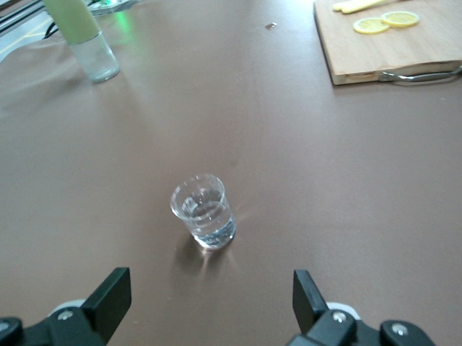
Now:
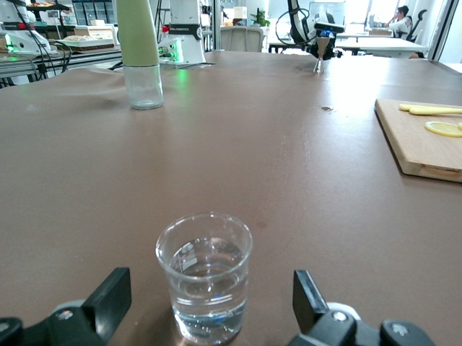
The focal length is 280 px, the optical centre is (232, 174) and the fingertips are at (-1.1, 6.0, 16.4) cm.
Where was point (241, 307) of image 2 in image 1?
[230, 221]
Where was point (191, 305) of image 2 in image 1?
[202, 230]
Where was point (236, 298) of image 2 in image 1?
[226, 217]
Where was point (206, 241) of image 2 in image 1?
[198, 192]
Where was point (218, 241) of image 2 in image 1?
[205, 189]
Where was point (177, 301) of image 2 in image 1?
[193, 231]
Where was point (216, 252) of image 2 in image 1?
[206, 196]
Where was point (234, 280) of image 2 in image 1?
[222, 208]
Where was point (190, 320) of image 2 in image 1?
[205, 238]
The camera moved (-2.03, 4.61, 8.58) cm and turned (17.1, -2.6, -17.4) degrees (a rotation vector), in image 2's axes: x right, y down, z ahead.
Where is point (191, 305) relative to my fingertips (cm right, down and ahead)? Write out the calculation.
In image 1: (202, 230)
Lens distortion: small
With the camera's turn undone = (202, 230) rotated by (-17.1, 2.6, 17.4) degrees = (182, 312)
Parallax in x = 182 - 191 = -9 px, too small to triangulate
Depth ≈ 14.7 cm
Right of the camera = (x - centre x) · depth / focal length = (191 - 232) · 14.7 / 280 = -2.2 cm
Down from the camera = (y - centre y) · depth / focal length = (305 - 174) · 14.7 / 280 = 6.9 cm
Offset = (right, down, depth) - fingertips = (-2.2, 6.9, 14.7) - (-1.1, 6.0, 16.4) = (-1.1, 0.9, -1.7) cm
Between the fingers? yes
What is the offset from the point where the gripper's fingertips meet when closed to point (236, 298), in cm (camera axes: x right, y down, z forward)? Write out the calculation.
In image 1: (226, 217)
Lens distortion: small
With the camera's turn undone = (226, 217) rotated by (-17.1, 2.6, 17.4) degrees = (211, 306)
Parallax in x = 211 - 236 = -25 px
Pixels from centre = 211 - 232 = -21 px
Depth = (focal length · move right - pixels from centre · move ahead) / parallax = (280 · (-2.03) - (-21) · 8.58) / (-25) = (-568.4 - (-180.18)) / (-25) = -388.22 / (-25) = 15.5 cm
Right of the camera = (x - centre x) · depth / focal length = (236 - 232) · 15.5 / 280 = 0.2 cm
Down from the camera = (y - centre y) · depth / focal length = (298 - 174) · 15.5 / 280 = 6.9 cm
Offset = (right, down, depth) - fingertips = (0.2, 6.9, 15.5) - (-1.1, 6.0, 16.4) = (1.3, 0.9, -0.9) cm
Between the fingers? yes
